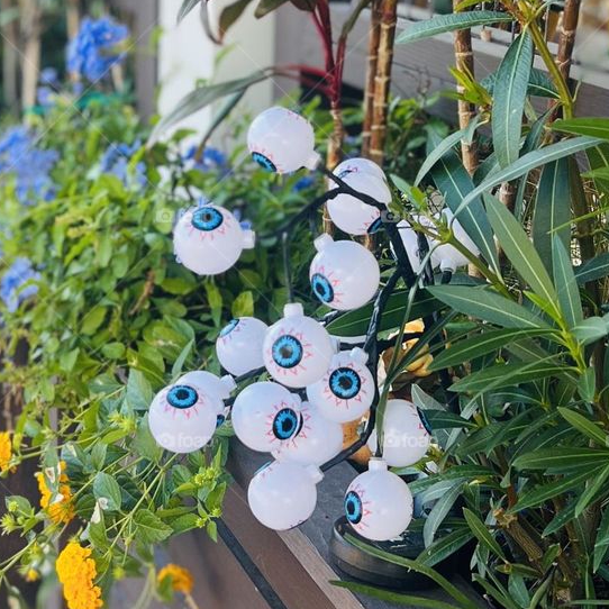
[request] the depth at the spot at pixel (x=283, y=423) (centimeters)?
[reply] 132.9cm
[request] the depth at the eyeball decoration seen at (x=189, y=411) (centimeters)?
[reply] 137.5cm
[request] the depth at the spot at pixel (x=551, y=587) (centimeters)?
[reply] 130.9cm
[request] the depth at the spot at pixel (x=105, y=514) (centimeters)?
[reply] 144.3cm
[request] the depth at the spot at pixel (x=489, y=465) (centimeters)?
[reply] 132.2cm
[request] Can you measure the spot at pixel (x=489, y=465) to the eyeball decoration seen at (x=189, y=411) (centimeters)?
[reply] 21.7cm
